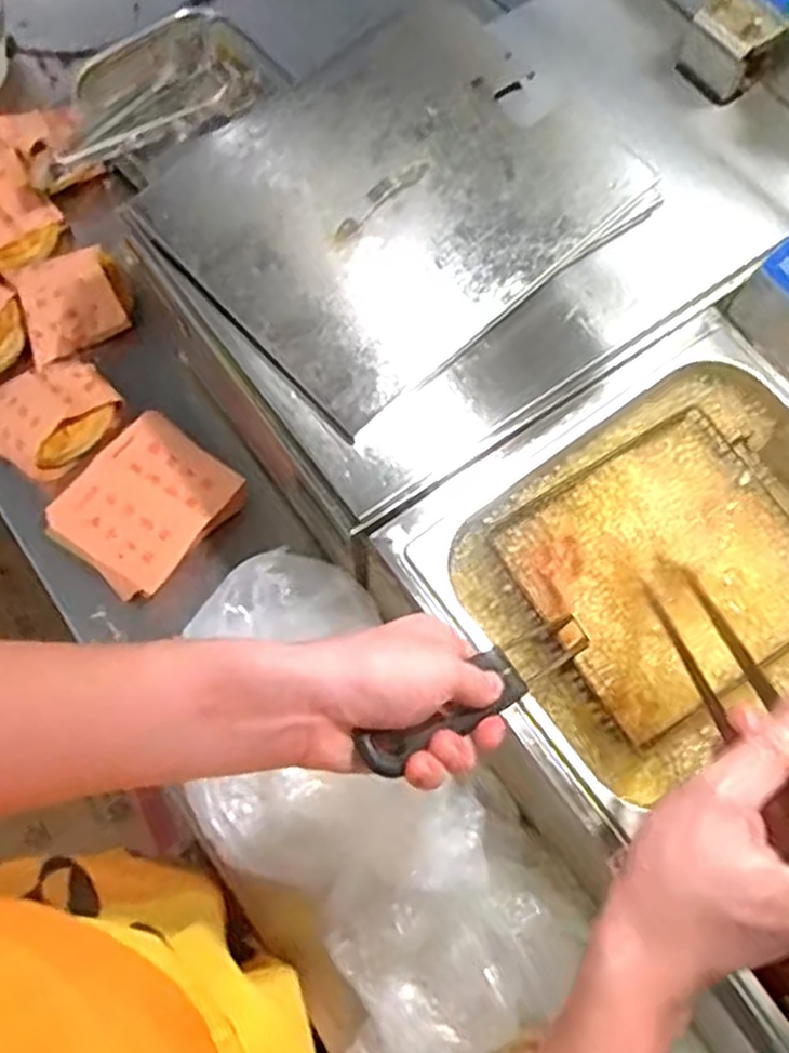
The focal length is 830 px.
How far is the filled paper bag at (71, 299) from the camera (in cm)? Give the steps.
Endpoints: (24, 321), (129, 288)
Real span ≈ 11.2 cm
Apparent span = √((129 - 24)² + (321 - 288)²) = 110 px
Depth = focal length × real span / apparent span = 830 × 11.2 / 110 = 84.5 cm
